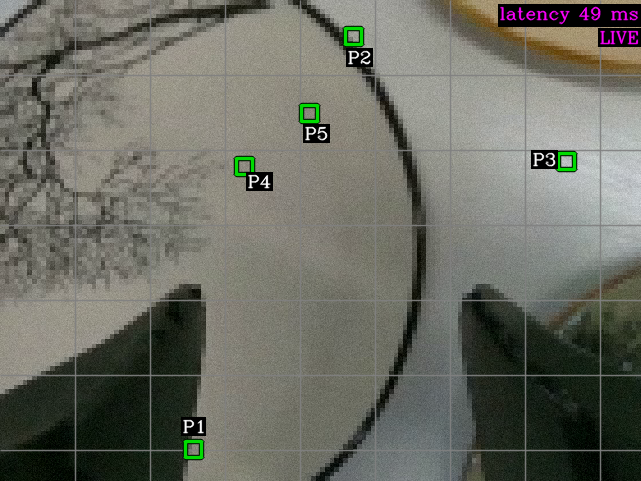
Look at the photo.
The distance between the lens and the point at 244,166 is 272 millimetres.
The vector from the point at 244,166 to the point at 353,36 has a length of 65 millimetres.
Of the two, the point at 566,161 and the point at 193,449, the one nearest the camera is the point at 566,161.
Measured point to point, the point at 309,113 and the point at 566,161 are 95 millimetres apart.
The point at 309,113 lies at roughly 263 millimetres from the camera.
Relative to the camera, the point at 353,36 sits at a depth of 259 millimetres.
